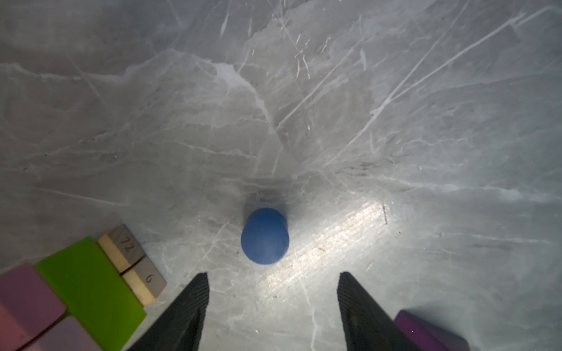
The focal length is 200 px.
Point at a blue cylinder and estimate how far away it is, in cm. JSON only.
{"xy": [264, 236], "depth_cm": 12.1}
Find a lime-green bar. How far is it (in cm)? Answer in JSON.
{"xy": [88, 291], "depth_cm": 10.7}
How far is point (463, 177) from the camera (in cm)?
12.9
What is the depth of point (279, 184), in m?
0.132
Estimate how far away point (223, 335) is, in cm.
15.0
